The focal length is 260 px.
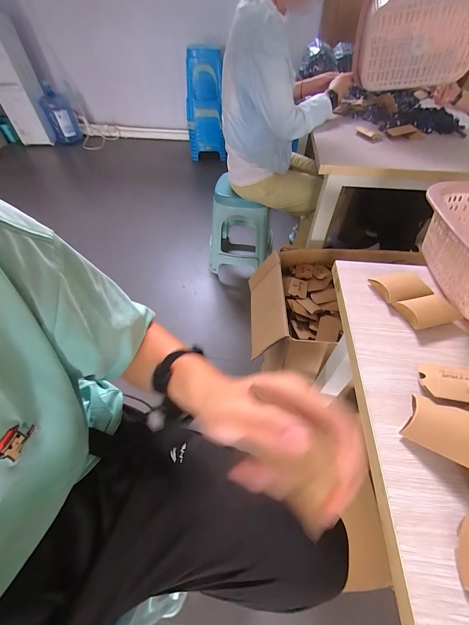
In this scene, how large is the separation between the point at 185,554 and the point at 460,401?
0.378m

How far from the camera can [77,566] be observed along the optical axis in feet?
1.017

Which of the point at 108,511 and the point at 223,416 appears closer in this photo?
the point at 223,416

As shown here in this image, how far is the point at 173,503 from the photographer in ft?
1.135

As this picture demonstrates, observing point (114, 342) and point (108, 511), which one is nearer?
point (114, 342)

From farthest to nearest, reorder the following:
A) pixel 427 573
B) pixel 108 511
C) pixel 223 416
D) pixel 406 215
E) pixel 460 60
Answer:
pixel 406 215
pixel 460 60
pixel 108 511
pixel 427 573
pixel 223 416

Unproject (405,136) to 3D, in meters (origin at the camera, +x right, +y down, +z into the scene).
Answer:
(0.561, -0.576, 0.840)

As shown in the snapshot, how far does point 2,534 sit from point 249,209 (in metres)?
1.280

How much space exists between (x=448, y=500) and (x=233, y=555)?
252mm

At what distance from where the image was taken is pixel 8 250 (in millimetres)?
194

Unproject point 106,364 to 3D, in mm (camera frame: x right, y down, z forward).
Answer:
(-153, 62, 306)

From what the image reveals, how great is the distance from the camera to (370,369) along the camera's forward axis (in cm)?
32.7

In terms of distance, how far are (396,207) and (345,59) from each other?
32.22 inches

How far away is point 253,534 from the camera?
12.62 inches

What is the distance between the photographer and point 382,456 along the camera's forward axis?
26.7 centimetres

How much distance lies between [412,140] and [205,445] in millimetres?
1088

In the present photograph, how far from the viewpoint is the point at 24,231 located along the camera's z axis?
20.8 cm

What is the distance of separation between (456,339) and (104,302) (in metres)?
0.461

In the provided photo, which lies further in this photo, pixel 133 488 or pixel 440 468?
pixel 133 488

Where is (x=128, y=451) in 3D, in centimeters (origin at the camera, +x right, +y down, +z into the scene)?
(-15.7, 20.5, 37.8)

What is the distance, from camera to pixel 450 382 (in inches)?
11.61

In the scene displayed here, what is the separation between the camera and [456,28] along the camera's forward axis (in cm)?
72.9

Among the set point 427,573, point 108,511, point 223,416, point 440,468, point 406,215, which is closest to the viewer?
point 223,416
